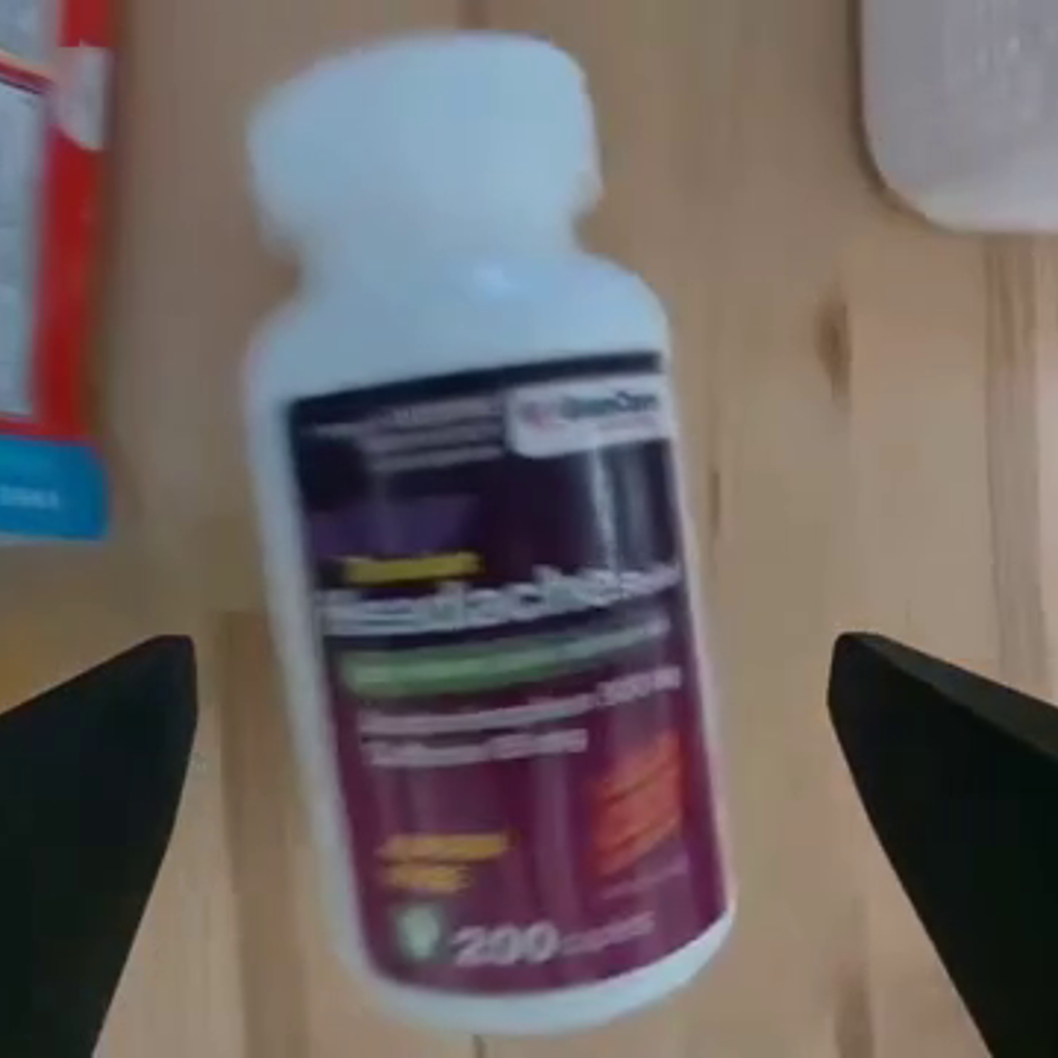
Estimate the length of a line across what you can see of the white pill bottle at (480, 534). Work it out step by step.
True span ≈ 5.5 cm
Edges: (267, 561), (684, 509)
Apparent span = sqrt((684 - 267)^2 + (561 - 509)^2) = 420 px
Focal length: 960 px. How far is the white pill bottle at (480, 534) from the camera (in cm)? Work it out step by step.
Depth = focal length * true span / apparent span = 960 * 5.5 / 420 = 12.6 cm
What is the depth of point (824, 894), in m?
0.202
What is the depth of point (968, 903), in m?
0.085
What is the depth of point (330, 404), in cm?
11.7
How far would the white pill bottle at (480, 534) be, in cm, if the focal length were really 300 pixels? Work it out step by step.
Depth = focal length * true span / apparent span = 300 * 5.5 / 420 = 3.9 cm
